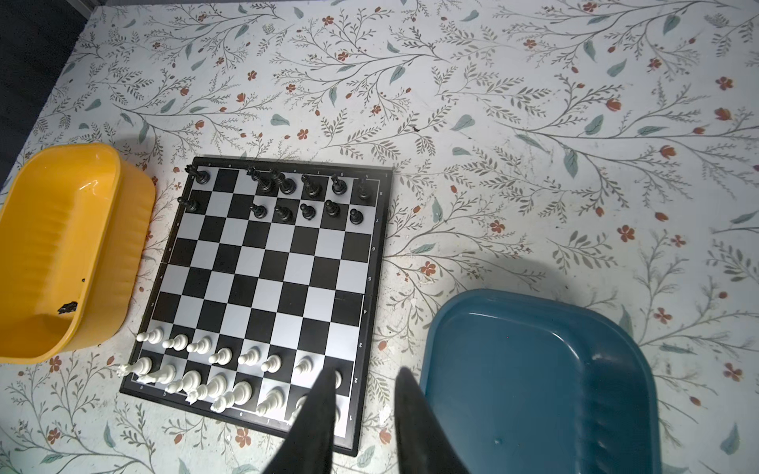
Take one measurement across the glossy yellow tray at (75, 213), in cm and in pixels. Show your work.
True size ≈ 24.2 cm
Opposite edges: (77, 144), (77, 348)
Apparent size = 348 − 144 = 204 px
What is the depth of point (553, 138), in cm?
32.1
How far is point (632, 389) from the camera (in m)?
0.205
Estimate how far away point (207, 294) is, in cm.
31.9
